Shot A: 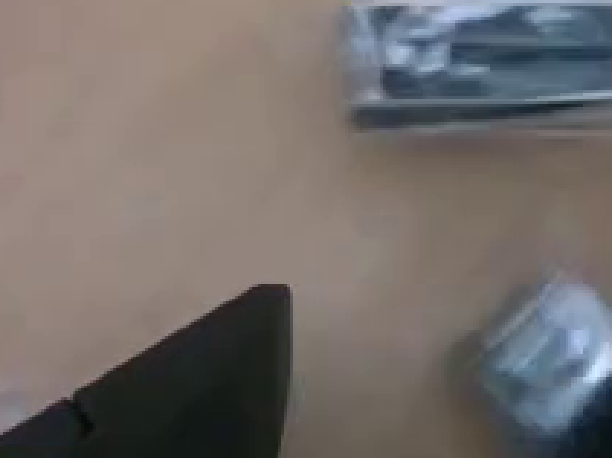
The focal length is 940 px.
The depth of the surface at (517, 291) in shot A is 11.7 cm.
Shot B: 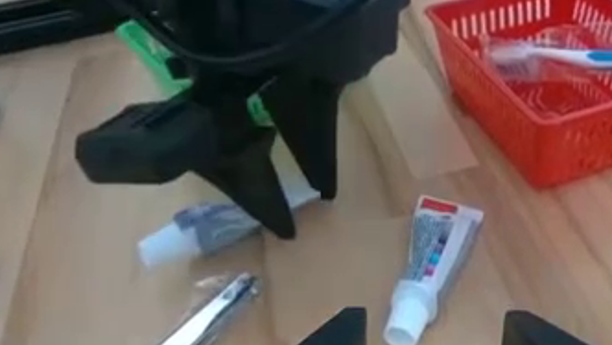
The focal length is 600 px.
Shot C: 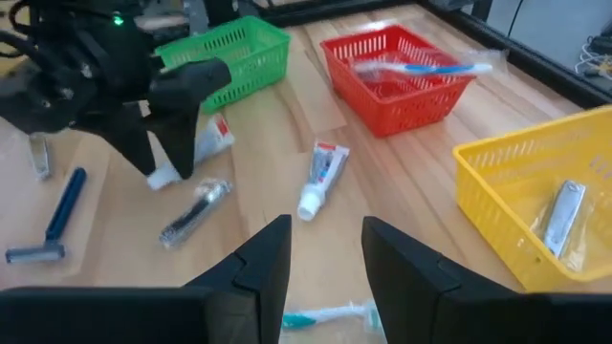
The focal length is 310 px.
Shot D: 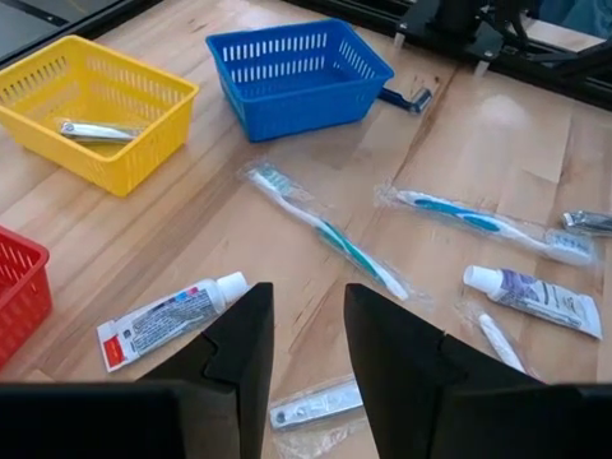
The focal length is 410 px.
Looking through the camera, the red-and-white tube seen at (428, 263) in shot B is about 27.8 cm away.
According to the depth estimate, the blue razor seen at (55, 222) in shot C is 28.3 cm from the camera.
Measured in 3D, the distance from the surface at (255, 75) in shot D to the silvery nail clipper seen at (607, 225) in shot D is 36.1 cm.
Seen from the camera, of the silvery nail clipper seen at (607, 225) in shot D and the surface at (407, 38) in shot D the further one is the surface at (407, 38) in shot D.
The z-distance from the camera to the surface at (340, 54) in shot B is 26.3 cm.
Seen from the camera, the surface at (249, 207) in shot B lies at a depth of 31.0 cm.
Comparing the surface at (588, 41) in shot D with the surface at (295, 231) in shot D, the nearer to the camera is the surface at (295, 231) in shot D.
